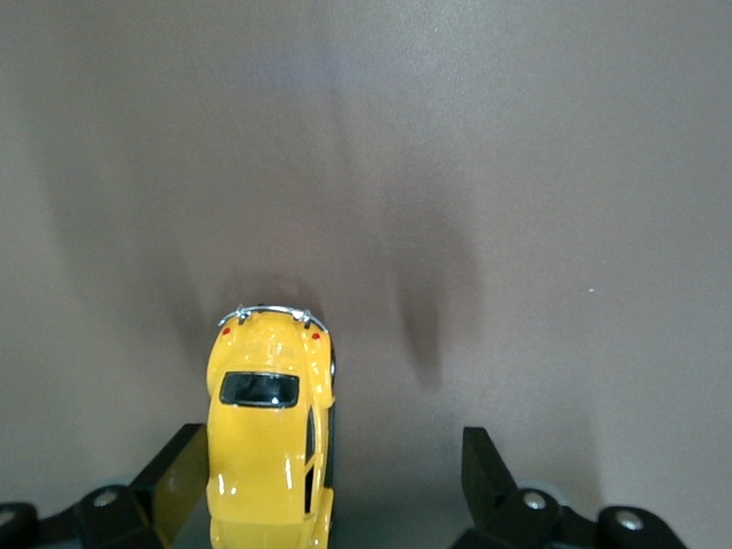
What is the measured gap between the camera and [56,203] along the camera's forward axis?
16.9 cm

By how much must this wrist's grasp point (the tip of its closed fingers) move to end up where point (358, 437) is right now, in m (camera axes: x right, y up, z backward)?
(0.007, -0.007, -0.019)

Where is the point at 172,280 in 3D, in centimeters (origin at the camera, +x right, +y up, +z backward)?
(-7.7, -0.2, -17.4)

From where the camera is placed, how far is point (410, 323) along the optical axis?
175 millimetres

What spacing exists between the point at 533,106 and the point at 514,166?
0.073 ft

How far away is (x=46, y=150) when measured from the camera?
0.17 meters

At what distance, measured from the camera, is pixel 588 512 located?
188mm

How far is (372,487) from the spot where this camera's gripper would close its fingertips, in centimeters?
4.0

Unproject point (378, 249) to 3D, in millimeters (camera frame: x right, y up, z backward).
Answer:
(3, 10, -171)

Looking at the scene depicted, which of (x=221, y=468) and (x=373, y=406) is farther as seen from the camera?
(x=373, y=406)

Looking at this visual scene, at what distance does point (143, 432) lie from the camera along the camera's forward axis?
0.18 metres

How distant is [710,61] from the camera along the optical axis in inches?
6.21

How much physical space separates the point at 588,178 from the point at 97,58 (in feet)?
0.61

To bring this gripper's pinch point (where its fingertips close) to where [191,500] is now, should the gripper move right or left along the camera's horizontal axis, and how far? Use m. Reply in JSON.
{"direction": "left", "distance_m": 0.044}

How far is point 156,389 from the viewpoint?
0.18 m

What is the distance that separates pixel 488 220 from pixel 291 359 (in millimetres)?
89

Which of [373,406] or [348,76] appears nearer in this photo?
[348,76]

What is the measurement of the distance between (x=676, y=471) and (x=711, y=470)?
0.01 m

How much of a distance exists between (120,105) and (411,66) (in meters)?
0.11

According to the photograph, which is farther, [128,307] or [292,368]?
[128,307]

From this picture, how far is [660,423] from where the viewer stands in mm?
180

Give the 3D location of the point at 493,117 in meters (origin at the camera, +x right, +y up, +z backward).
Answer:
(0.046, 0.058, -0.162)

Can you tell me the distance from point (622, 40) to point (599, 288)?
91 millimetres

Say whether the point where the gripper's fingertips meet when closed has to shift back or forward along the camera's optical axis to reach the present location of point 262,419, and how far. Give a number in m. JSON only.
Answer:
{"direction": "back", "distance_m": 0.018}

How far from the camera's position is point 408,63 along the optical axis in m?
0.16
